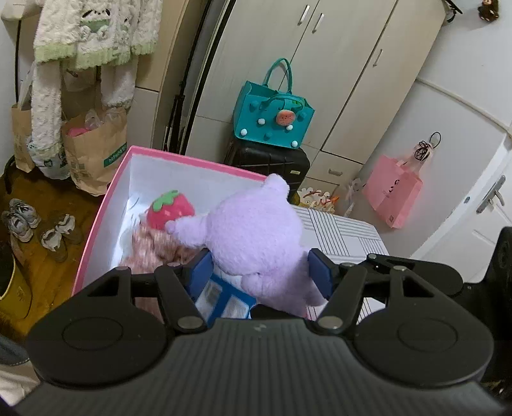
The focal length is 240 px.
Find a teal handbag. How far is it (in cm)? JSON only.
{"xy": [267, 116], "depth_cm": 87.9}
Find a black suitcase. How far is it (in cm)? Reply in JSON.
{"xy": [253, 156], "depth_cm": 93.6}
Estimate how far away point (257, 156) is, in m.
0.940
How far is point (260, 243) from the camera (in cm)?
14.7
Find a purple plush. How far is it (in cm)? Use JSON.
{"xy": [251, 233], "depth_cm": 14.9}
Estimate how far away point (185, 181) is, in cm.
32.6
